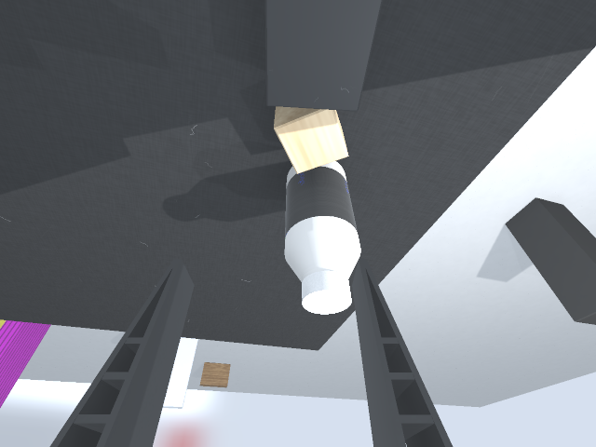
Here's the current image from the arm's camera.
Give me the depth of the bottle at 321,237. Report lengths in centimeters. 17.7 centimeters
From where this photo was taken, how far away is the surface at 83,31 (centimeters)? 17.1 centimeters
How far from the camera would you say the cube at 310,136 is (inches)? 7.1 inches
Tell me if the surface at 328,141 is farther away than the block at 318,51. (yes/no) yes
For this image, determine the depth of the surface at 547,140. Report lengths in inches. 46.3 inches
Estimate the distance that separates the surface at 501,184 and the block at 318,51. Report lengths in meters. 1.541 meters
